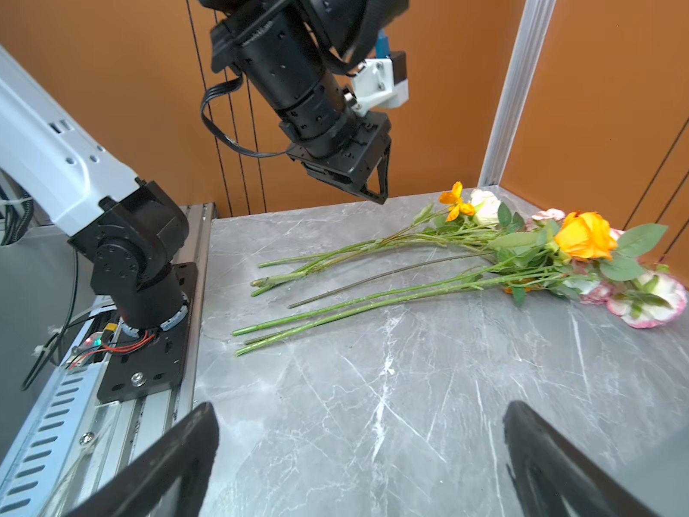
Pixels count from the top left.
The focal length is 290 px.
Input: Roughly how far is the surface at (97,471) from the surface at (664,363) in the actual scene (inches)?
Output: 23.0 inches
Input: Give me the depth of the surface at (664,363). (in inches)
Output: 12.8 inches
Input: Of the surface at (97,471) and the surface at (526,18), which lies nearer to the camera?
Output: the surface at (97,471)
Input: Would you say the surface at (517,456) or the surface at (283,43) is farther from the camera?
Output: the surface at (283,43)
